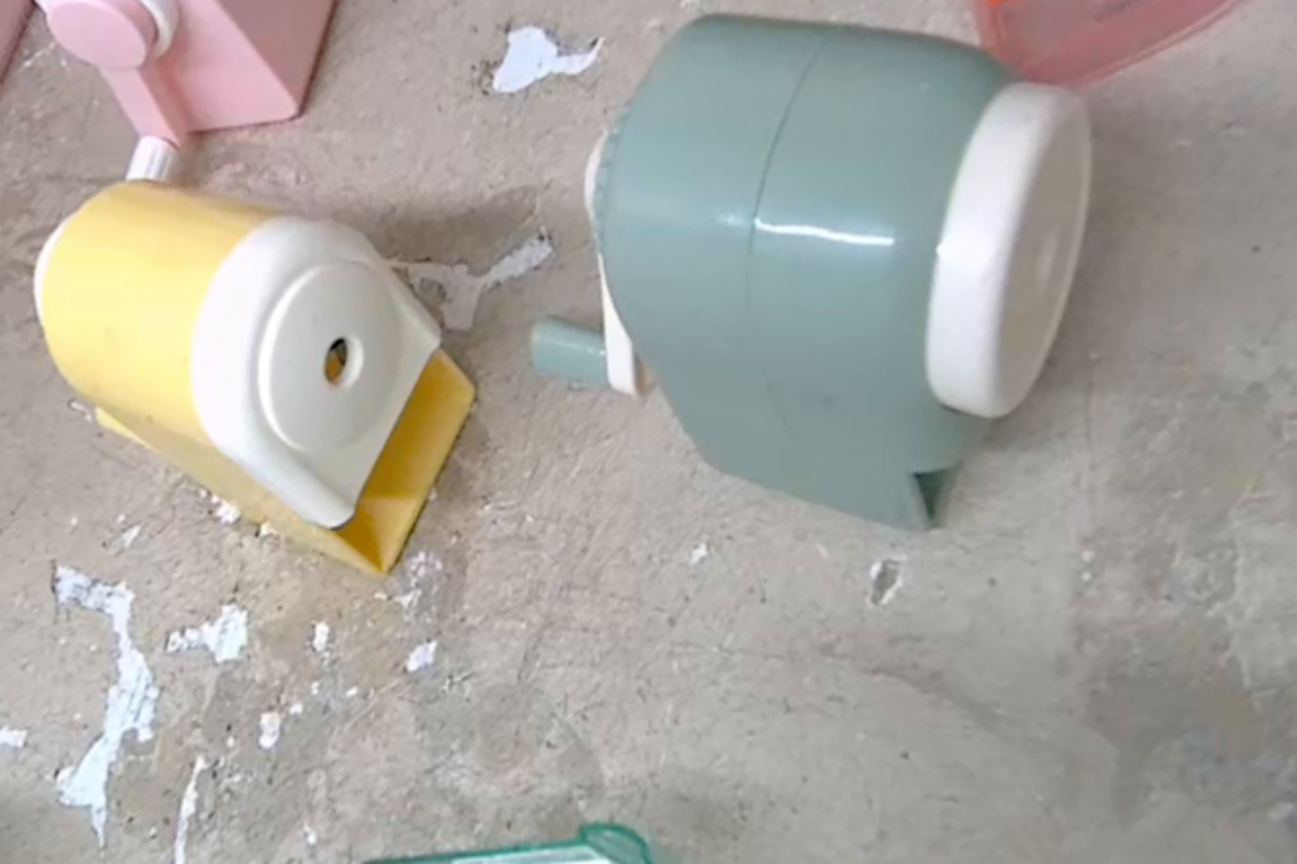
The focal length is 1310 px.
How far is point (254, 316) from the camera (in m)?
0.24
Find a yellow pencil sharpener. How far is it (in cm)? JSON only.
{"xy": [244, 340], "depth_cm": 23.6}
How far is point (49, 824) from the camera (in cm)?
31.3
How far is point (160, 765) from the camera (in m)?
0.31
